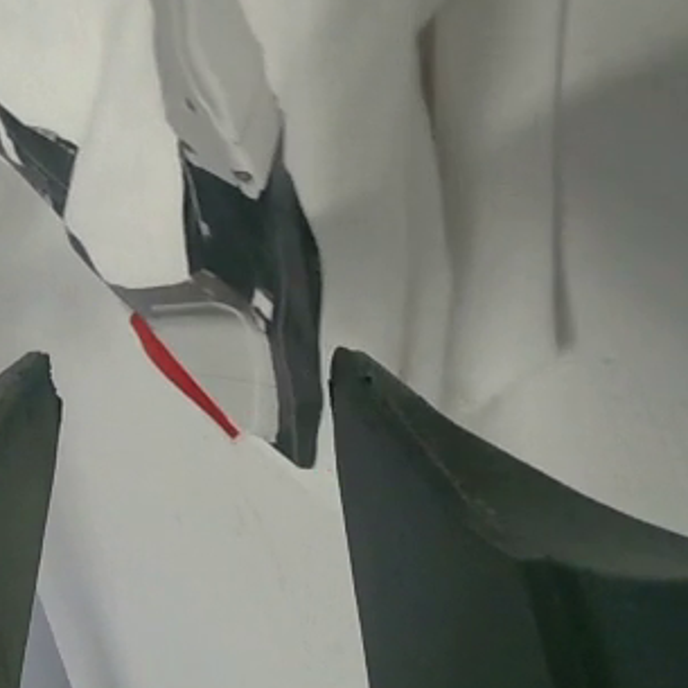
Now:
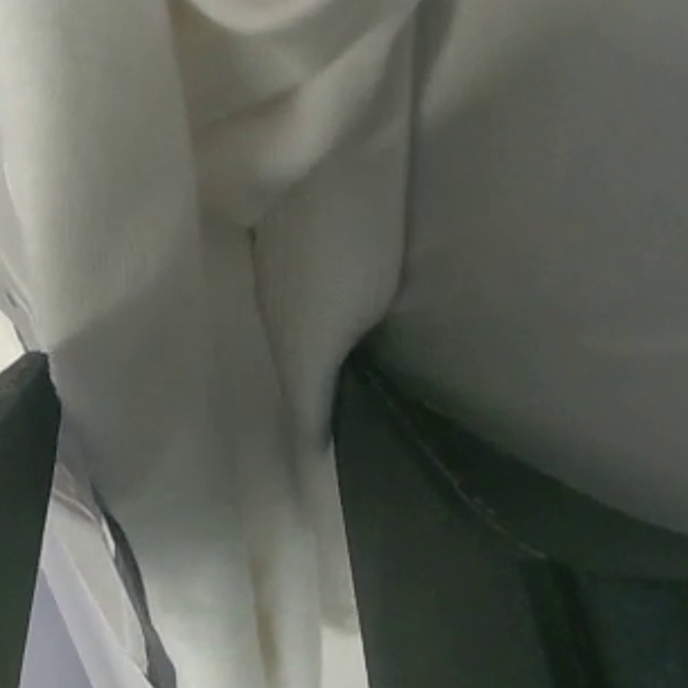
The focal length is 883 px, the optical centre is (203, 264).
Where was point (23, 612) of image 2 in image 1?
on the gripper
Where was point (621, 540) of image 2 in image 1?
on the gripper
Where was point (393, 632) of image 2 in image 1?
on the gripper
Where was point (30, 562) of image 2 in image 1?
on the gripper
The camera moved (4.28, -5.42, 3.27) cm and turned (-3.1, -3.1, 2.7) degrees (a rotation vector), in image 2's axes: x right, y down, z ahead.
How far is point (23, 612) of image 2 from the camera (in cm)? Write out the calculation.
In image 1: it moves with the camera, so can't triangulate
Depth ≈ 11.2 cm
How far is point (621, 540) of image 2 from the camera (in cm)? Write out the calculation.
In image 1: it moves with the camera, so can't triangulate
Depth ≈ 7.3 cm
